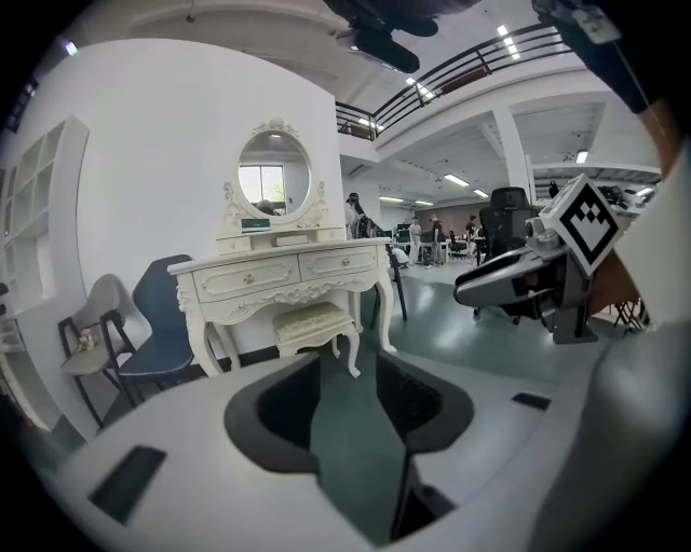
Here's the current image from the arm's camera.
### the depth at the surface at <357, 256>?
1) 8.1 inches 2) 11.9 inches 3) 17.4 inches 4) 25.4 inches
4

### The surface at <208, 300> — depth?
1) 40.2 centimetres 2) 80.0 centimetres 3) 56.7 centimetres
1

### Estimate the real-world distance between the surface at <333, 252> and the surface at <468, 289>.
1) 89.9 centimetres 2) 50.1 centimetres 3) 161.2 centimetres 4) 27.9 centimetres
2

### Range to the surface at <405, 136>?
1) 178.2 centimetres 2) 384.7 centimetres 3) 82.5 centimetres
1

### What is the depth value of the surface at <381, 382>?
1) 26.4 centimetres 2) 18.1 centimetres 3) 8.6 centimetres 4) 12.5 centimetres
3

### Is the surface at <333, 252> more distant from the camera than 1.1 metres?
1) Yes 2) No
2

